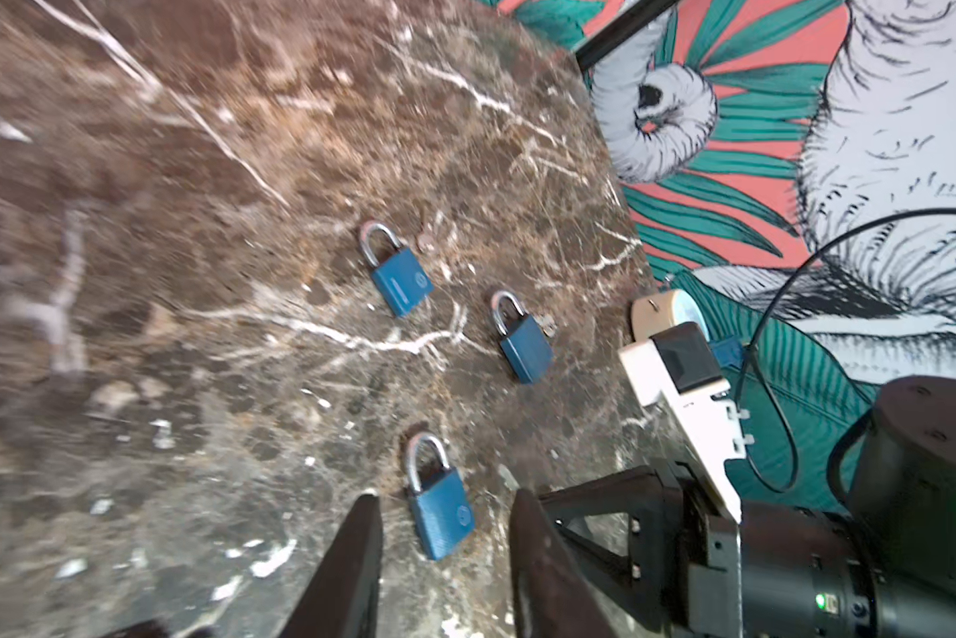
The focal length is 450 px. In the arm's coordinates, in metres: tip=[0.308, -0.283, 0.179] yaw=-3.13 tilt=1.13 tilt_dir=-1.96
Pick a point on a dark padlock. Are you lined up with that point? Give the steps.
Dark padlock: pixel (526, 347)
Where the gripper would land, going straight down: (201, 529)
Gap right in the image ≈ 0.217 m
Gap up in the image ≈ 0.120 m
Image right, in the arm's axes = (cos(yaw), sin(yaw)) = (cos(-3.13), sin(-3.13)) = (-1.000, -0.012)
Image up, in the arm's axes = (-sin(yaw), cos(yaw)) = (0.012, -1.000)
Move = gap right * image right + gap up * image up = 0.217 * (-1.000, -0.012) + 0.120 * (0.012, -1.000) = (-0.216, -0.123) m
Target = tip + move = (0.308, -0.283) + (-0.216, -0.123) = (0.092, -0.406) m
Length of the move = sqrt((-0.216)^2 + (-0.123)^2) = 0.249 m
Lined up (within 0.02 m)? 0.249 >= 0.02, so no
